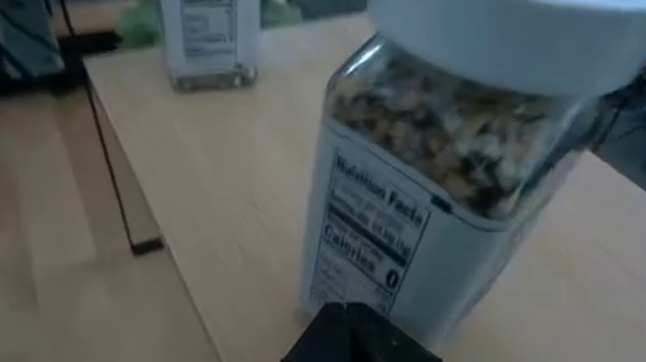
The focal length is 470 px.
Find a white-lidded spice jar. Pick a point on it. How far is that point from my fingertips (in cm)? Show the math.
Where the fingertips would meet: pixel (348, 323), depth ≈ 10.9 cm
White-lidded spice jar: pixel (208, 9), depth ≈ 19.5 cm
Forward = object depth - fingertip depth = 19.5 - 10.9 = 8.6 cm
Right of the fingertips ≈ -5.0 cm
Down from the fingertips ≈ -11.6 cm
Total distance = sqrt(forward^2 + right^2 + down^2) = sqrt(8.6^2 + (-5.0)^2 + (-11.6)^2) = 15.3 cm
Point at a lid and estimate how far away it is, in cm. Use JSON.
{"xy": [544, 38], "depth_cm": 6.6}
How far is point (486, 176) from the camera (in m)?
0.08
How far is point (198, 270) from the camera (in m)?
0.16
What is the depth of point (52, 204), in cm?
36.5
